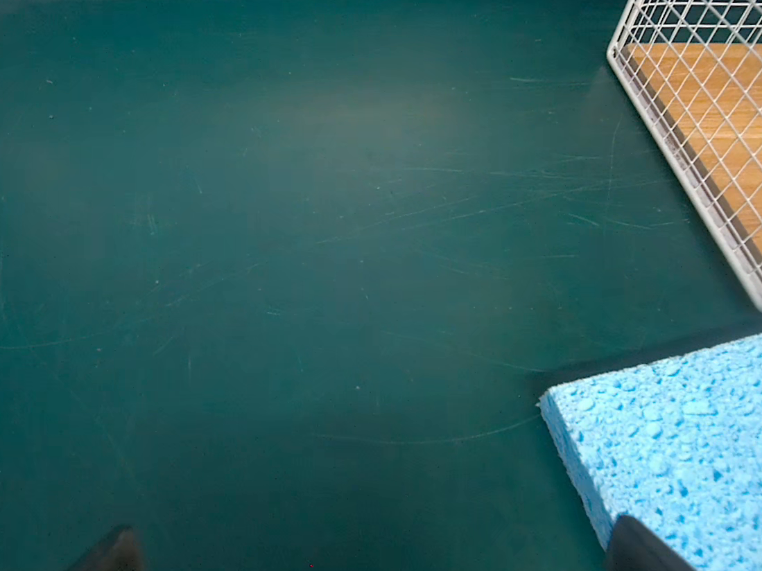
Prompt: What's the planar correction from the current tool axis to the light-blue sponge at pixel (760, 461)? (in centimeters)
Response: right: 12.5 cm, down: 3.6 cm

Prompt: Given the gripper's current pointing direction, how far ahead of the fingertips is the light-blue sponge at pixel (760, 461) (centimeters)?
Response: 4.3 cm

